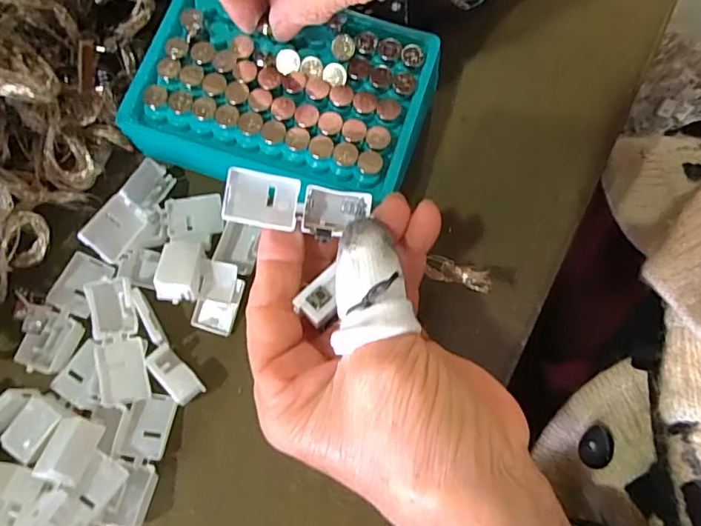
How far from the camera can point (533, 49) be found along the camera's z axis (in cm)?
29.2

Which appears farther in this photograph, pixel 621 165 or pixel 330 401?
pixel 621 165

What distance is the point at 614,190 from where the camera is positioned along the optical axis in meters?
0.335

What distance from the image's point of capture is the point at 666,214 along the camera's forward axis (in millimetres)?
302

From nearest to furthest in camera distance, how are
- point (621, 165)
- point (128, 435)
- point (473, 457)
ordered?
1. point (473, 457)
2. point (128, 435)
3. point (621, 165)

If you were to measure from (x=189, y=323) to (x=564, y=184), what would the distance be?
0.203 metres

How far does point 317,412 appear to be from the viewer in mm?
169

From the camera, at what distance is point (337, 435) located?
16.6 cm

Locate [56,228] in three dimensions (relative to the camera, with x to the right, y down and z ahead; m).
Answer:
(-0.146, -0.017, 0.254)

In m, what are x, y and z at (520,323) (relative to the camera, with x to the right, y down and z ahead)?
(0.083, 0.029, 0.249)

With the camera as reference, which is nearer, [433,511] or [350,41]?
[433,511]

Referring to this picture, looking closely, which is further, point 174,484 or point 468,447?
point 174,484

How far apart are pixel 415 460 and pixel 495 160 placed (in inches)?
6.91

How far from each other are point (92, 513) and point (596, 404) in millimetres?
240

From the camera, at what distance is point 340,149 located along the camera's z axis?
231mm

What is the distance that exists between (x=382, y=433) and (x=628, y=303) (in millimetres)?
187

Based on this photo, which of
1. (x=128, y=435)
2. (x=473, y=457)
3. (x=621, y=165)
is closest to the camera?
(x=473, y=457)

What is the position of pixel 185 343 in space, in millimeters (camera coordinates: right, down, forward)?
(-78, 38, 242)

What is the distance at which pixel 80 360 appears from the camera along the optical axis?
235mm

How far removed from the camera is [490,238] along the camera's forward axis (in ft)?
0.861

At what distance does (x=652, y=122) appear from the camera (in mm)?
835

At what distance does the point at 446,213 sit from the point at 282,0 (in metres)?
0.126

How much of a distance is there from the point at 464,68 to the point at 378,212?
0.137 metres
